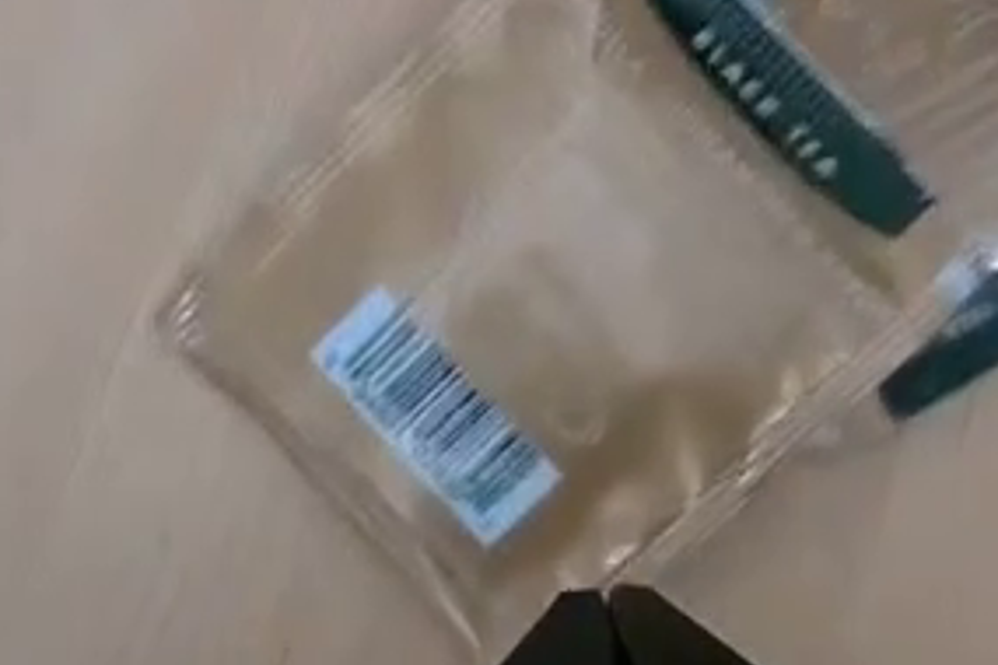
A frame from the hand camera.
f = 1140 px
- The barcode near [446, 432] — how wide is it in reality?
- 12 millimetres.
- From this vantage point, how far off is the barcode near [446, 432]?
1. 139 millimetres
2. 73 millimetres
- 1. 139 millimetres
